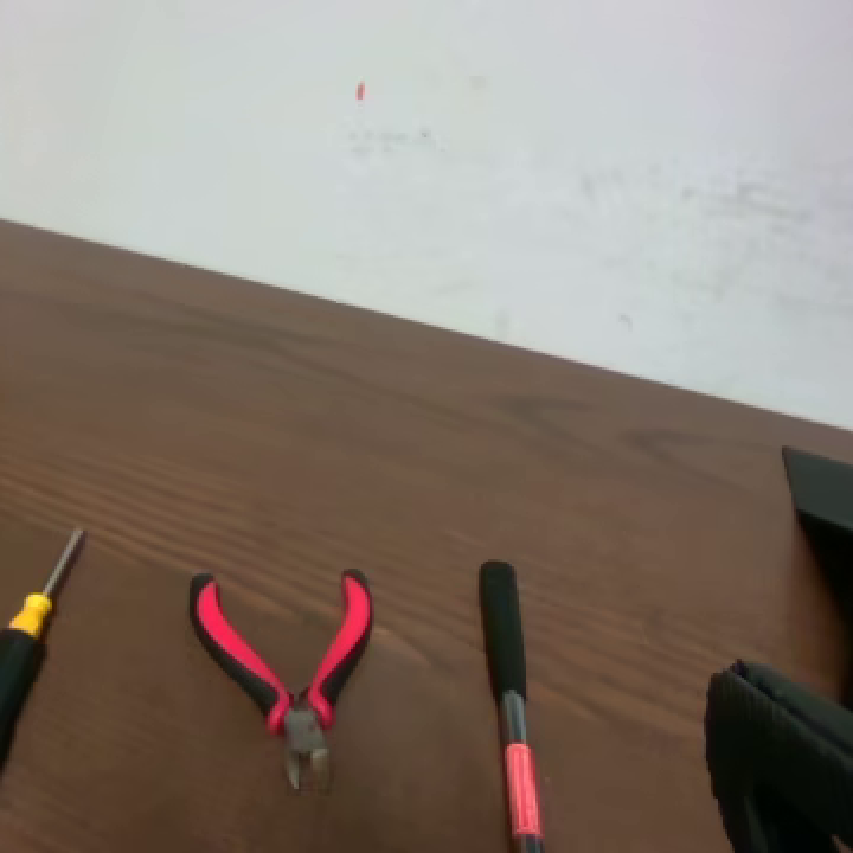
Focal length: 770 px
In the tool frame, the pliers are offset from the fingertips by 1.6 cm left, 14.7 cm down and 13.7 cm forward.
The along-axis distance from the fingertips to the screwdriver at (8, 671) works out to 14.2 cm.
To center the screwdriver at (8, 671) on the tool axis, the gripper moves 12.2 cm left and 13.2 cm down.
